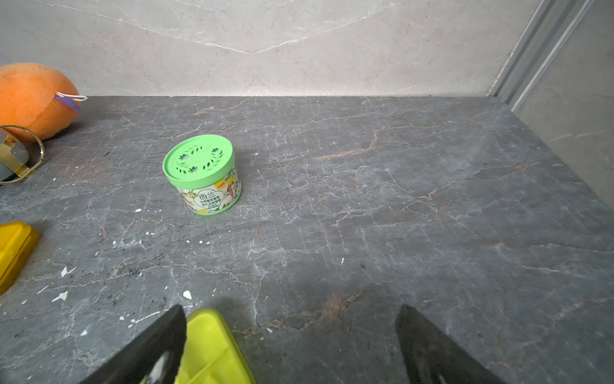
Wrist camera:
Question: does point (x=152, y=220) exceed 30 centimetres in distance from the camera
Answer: No.

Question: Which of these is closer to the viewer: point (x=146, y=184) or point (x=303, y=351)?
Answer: Point (x=303, y=351).

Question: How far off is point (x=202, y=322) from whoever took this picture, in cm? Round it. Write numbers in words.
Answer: Fifteen centimetres.

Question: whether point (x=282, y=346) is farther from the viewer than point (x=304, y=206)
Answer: No.

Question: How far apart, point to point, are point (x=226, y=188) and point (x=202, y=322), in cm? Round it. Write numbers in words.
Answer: Eleven centimetres.

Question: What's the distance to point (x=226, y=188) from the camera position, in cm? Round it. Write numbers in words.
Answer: Twenty-two centimetres.

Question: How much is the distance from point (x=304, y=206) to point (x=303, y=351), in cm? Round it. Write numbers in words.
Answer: Twelve centimetres.

